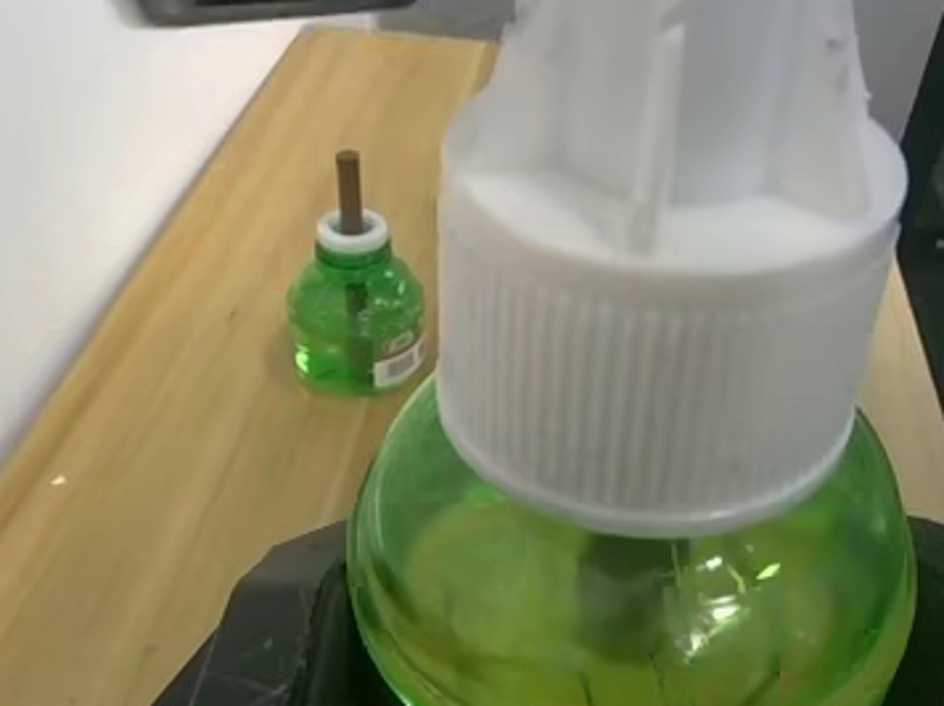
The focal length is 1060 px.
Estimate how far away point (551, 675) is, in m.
0.066
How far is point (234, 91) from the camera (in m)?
0.451
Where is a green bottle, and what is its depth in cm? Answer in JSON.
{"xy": [633, 672], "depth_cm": 6.5}
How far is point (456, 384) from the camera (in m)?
0.065
